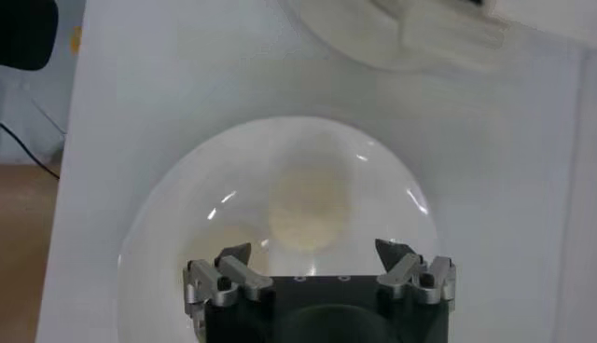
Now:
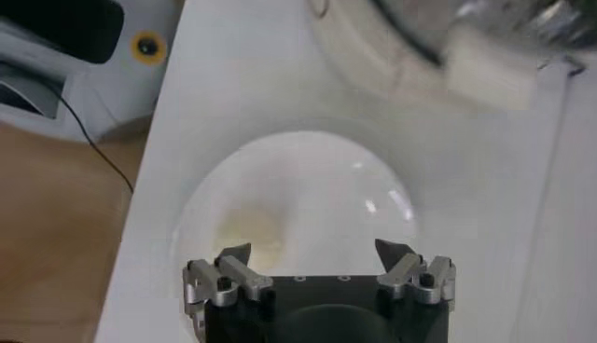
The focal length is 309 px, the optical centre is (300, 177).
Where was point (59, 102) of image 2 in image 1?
out of view
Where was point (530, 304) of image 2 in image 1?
[572, 295]
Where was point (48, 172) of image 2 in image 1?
out of view
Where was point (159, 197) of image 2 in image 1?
[94, 229]
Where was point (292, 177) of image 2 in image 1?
[274, 180]
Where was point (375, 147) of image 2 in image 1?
[374, 130]
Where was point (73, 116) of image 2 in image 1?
[12, 138]
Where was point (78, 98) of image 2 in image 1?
[15, 114]
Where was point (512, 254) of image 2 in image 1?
[546, 240]
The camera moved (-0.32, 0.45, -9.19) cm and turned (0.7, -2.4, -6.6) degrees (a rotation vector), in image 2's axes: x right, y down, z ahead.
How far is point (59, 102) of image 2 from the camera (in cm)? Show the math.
Match in image 1: out of view, so can't triangulate
Depth ≈ 77.7 cm
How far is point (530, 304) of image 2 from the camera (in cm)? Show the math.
Match in image 1: (572, 295)
Lens distortion: small
With the camera's turn undone = (572, 295) rotated by (-0.7, 2.4, 6.6) degrees = (581, 337)
Disparity in x = 581 - 530 = 51 px
Pixels from centre = 581 - 300 = 281 px
Depth = (focal length · move right - pixels from centre · move ahead) / disparity = (309 · (-0.32) - 281 · (-9.19)) / 51 = (-98.88 - (-2582.39)) / 51 = 2483.51 / 51 = 48.7 cm
